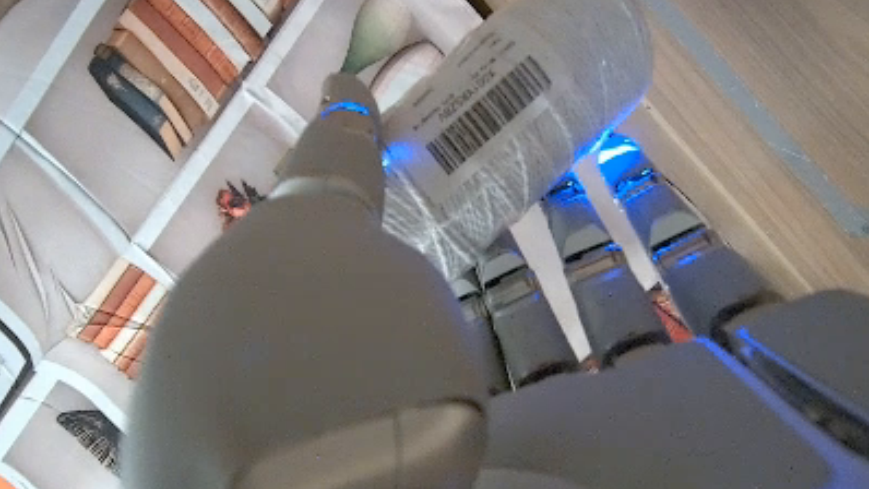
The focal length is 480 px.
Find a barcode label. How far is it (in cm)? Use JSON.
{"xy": [525, 84], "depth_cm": 12.0}
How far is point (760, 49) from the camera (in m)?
0.20
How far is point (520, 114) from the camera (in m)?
0.12
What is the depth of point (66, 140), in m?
0.48
